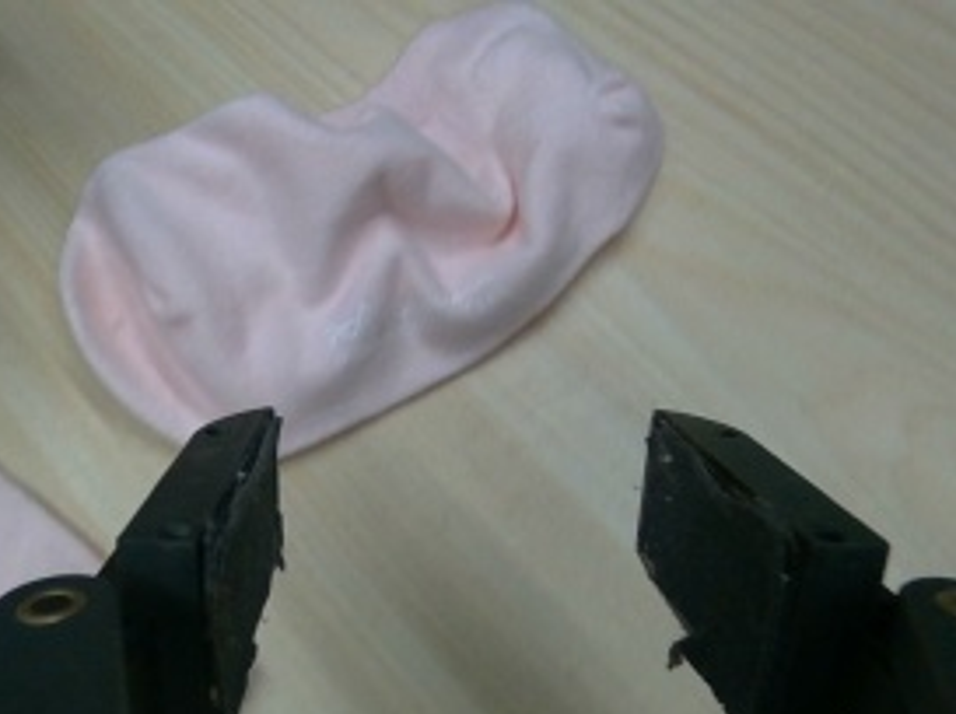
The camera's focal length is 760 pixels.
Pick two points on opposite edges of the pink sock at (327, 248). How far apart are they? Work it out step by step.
Physical size ≈ 15.3 cm
Endpoints: (85, 355), (649, 108)
Size in pixels = √((649 - 85)² + (355 - 108)²) = 616 px
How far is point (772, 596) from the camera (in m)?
0.070
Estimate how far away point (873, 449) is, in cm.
16.4
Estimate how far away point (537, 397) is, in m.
0.171
